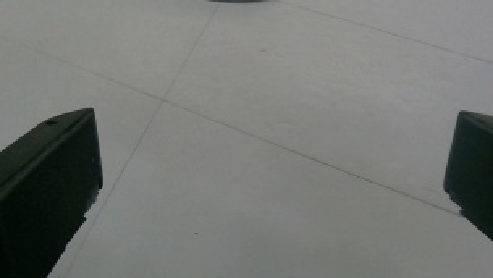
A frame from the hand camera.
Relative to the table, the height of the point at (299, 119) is 0.0 centimeters.
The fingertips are 7.9 centimeters off the table.
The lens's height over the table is 18.5 centimeters.
